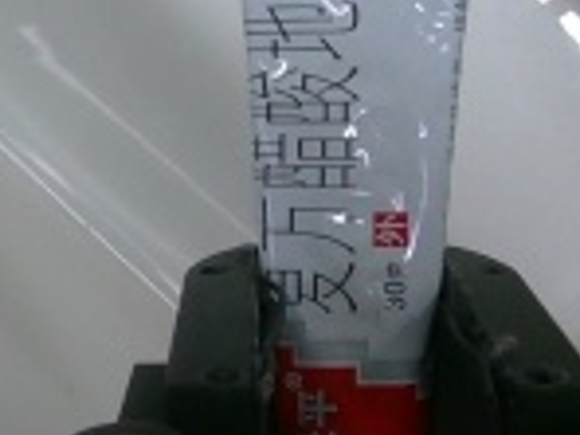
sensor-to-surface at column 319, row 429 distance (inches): 4
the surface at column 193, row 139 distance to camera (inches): 9
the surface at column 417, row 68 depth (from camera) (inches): 3
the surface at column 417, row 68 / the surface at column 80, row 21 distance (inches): 6
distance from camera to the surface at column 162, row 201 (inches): 9
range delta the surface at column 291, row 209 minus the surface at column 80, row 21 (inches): -5
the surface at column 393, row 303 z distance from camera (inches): 4
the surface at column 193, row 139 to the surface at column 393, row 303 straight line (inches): 6
